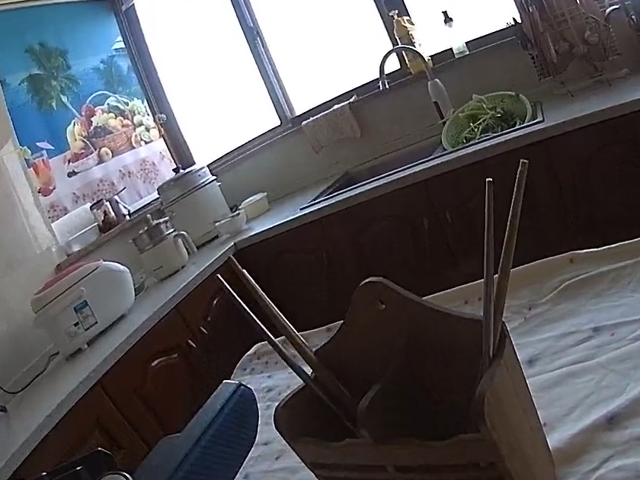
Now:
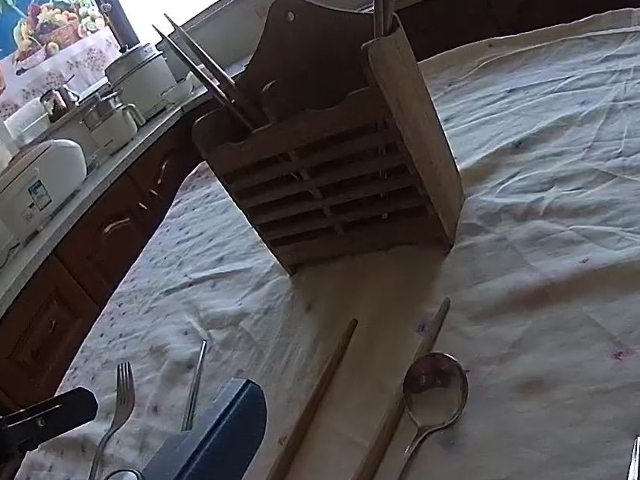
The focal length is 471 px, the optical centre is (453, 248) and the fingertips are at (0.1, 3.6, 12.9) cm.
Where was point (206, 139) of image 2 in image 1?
[292, 422]
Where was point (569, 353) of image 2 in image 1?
out of view
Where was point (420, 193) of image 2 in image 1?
out of view
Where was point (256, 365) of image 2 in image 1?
out of view
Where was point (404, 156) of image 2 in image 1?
out of view
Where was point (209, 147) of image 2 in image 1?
[296, 435]
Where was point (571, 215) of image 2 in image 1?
out of view
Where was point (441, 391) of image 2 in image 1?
out of view
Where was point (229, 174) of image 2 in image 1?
[318, 464]
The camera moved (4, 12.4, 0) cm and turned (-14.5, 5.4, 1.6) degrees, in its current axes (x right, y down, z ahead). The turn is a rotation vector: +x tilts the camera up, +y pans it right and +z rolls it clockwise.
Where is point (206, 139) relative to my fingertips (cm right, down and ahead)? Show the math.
Same point in image 1: (292, 422)
Lens distortion: too large to triangulate
Estimated depth ≈ 28.9 cm
Right of the camera ≈ -17.2 cm
Down from the camera ≈ -7.6 cm
From the fingertips = (right, down, depth) - fingertips = (-17.2, -7.6, 28.9) - (0.1, 3.6, 12.9) = (-17.3, -11.2, 16.0) cm
Between the fingers? no
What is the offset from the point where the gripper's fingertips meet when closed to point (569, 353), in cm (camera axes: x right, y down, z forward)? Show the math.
Same point in image 1: out of view, so can't triangulate
Estimated depth ≈ 21.2 cm
Right of the camera ≈ 5.4 cm
Down from the camera ≈ 4.9 cm
From the fingertips = (right, down, depth) - fingertips = (5.4, 4.9, 21.2) - (0.1, 3.6, 12.9) = (5.3, 1.3, 8.3) cm
Between the fingers? no
